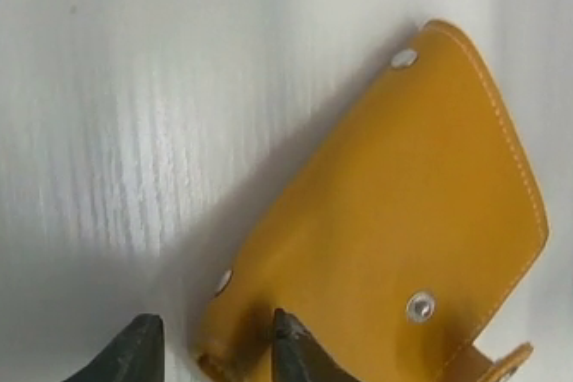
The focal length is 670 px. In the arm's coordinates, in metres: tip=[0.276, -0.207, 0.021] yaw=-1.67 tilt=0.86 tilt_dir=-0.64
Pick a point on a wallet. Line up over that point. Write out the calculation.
Wallet: pixel (409, 226)
Where the gripper would land: (213, 330)
Error right in the picture ≈ 0.052 m
Error up in the picture ≈ 0.020 m
Picture right, in the arm's axes = (cos(yaw), sin(yaw)) = (cos(-1.67), sin(-1.67)) = (-0.099, -0.995)
Picture up, in the arm's axes = (-sin(yaw), cos(yaw)) = (0.995, -0.099)
Move = error right × picture right + error up × picture up = 0.052 × (-0.099, -0.995) + 0.020 × (0.995, -0.099) = (0.015, -0.054) m
Target = tip + move = (0.276, -0.207) + (0.015, -0.054) = (0.291, -0.261) m
Distance to move = √(0.015² + (-0.054)²) = 0.056 m
Lined up already (within 0.02 m)? 0.056 ≥ 0.02, so no
